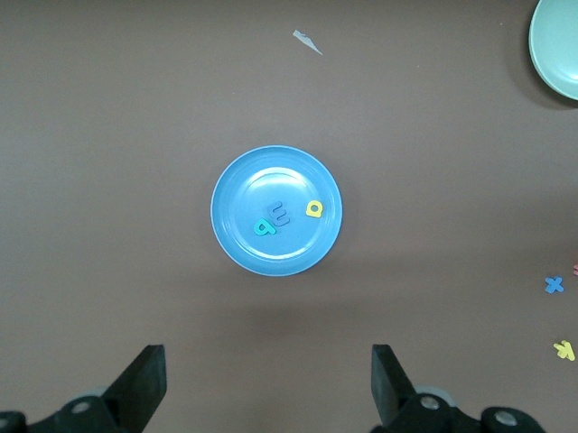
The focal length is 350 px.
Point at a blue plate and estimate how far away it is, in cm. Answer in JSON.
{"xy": [275, 203], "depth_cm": 54.4}
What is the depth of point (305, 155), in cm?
52.0
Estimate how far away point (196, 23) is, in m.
0.531
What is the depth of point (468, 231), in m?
0.552
